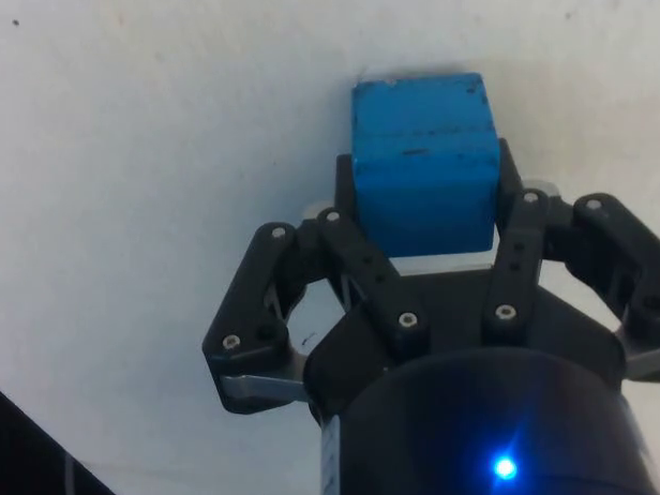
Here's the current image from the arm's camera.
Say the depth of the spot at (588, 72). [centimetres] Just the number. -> 26.4
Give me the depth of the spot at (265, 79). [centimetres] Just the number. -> 27.2
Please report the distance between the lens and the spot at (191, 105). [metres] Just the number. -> 0.282
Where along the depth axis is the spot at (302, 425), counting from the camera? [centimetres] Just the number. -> 45.9
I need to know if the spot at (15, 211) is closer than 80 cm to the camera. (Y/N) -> Y.
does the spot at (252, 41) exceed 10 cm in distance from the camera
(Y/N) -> Y.
